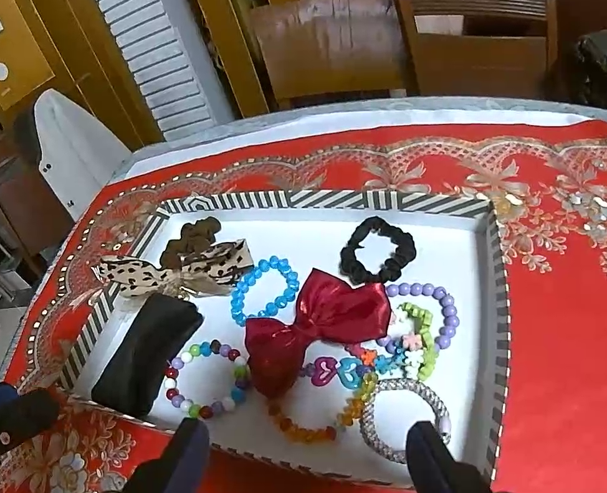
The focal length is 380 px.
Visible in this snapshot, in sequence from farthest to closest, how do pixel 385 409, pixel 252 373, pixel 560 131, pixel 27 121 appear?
pixel 27 121
pixel 560 131
pixel 252 373
pixel 385 409

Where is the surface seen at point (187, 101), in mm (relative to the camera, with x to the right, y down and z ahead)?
(-343, -454, 1065)

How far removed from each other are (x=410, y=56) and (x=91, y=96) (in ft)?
2.83

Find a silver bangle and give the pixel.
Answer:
(405,418)

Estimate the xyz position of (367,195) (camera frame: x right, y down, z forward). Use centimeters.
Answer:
(5.4, -4.5, 32.5)

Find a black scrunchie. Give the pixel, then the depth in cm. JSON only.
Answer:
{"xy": [377, 249], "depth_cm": 32.0}

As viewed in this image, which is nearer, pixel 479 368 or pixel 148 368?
pixel 479 368

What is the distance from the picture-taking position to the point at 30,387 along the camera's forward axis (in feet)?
1.01

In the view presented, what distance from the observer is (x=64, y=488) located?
222mm

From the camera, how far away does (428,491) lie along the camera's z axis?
0.08 meters

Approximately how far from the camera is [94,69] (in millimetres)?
923

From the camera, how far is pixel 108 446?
0.24 metres

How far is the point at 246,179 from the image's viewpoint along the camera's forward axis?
1.490 ft

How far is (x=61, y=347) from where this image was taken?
13.34 inches

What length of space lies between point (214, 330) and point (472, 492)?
10.08 inches

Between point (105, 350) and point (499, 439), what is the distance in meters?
0.33

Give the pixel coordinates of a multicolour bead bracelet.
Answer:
(205, 378)

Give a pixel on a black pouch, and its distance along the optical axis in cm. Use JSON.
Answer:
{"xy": [146, 356], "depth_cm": 26.9}

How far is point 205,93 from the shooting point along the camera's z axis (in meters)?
1.07

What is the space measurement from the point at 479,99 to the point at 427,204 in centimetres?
31.1

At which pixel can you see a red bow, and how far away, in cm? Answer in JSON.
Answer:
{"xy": [315, 325], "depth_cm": 25.8}

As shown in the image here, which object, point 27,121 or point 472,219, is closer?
point 472,219
